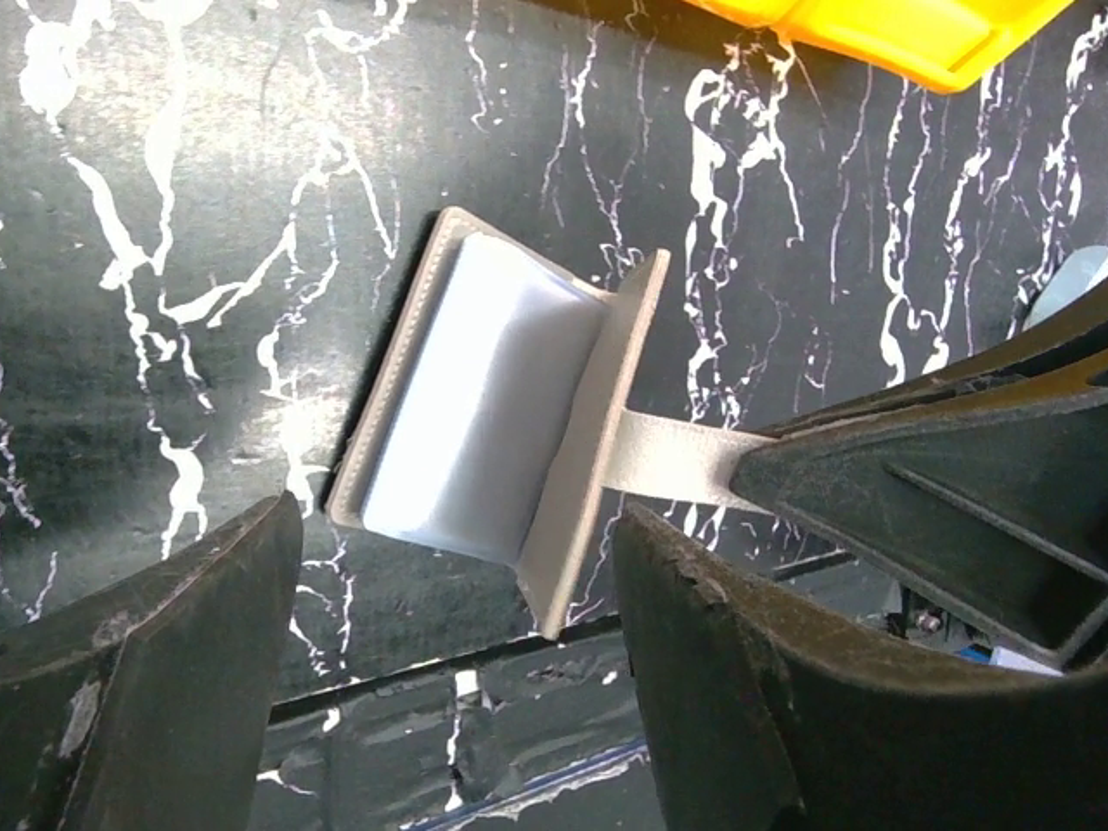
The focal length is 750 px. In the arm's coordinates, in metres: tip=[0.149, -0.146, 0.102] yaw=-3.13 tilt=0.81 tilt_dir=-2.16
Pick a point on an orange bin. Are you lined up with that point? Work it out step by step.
Orange bin: at (937, 42)
Spot straight below the gripper: (300, 420)
Gap right in the picture ≈ 0.241 m
Gap up in the picture ≈ 0.127 m
Picture right, in the arm's axes = (cos(yaw), sin(yaw)) = (cos(-3.13), sin(-3.13)) = (-1.000, -0.012)
Picture up, in the arm's axes = (-sin(yaw), cos(yaw)) = (0.012, -1.000)
Move = gap right × picture right + gap up × picture up = 0.241 × (-1.000, -0.012) + 0.127 × (0.012, -1.000) = (-0.239, -0.130) m
Goal = tip + move = (0.149, -0.146) + (-0.239, -0.130) = (-0.090, -0.276) m
Length of the move = √((-0.239)² + (-0.130)²) = 0.272 m
Lined up (within 0.02 m)? 0.272 ≥ 0.02, so no
